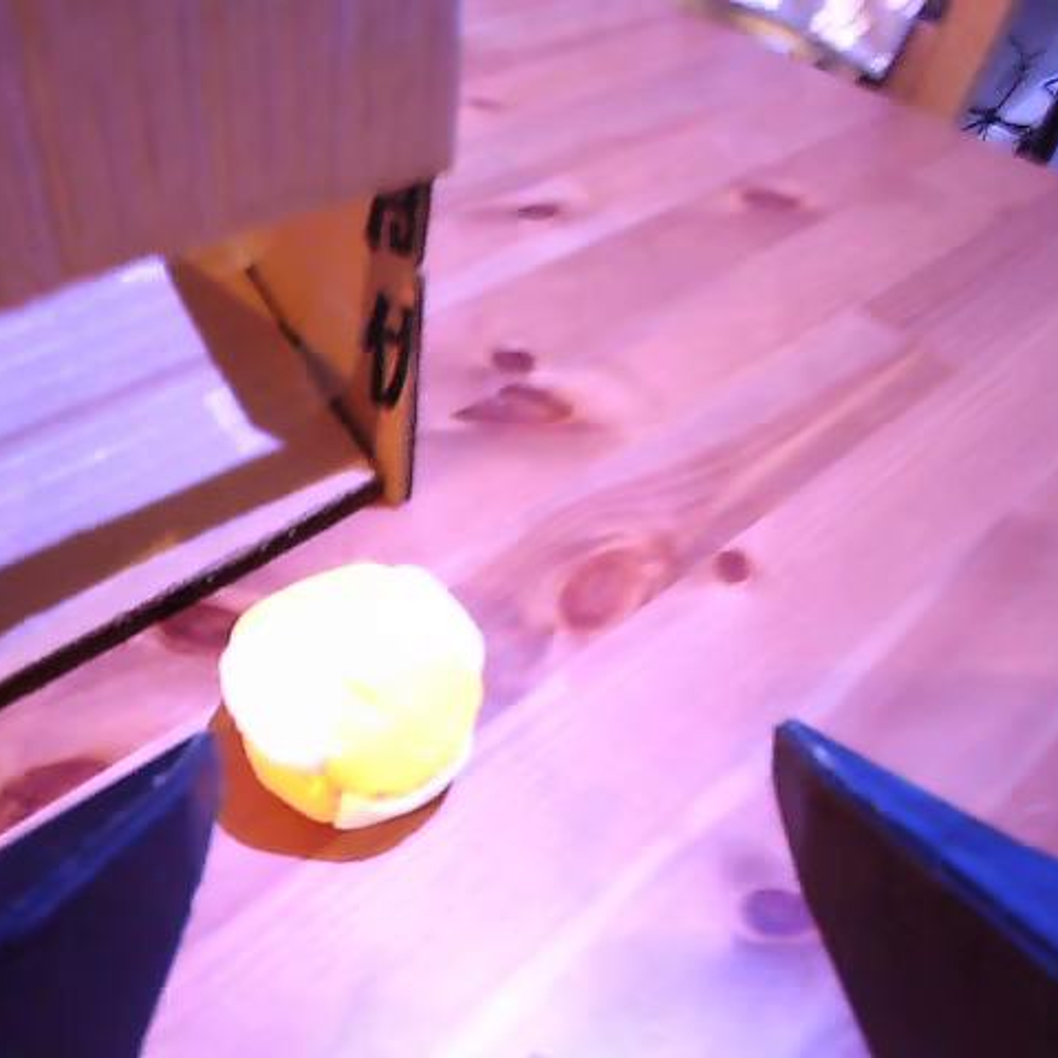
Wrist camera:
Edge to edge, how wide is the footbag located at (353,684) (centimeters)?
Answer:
About 5.6 cm.
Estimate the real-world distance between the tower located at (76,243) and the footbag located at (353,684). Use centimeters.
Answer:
Somewhere around 9.7 cm.
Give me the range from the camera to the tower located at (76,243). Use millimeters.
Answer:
Looks like 174 mm.
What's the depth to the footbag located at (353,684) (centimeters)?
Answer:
20.3 cm from the camera.
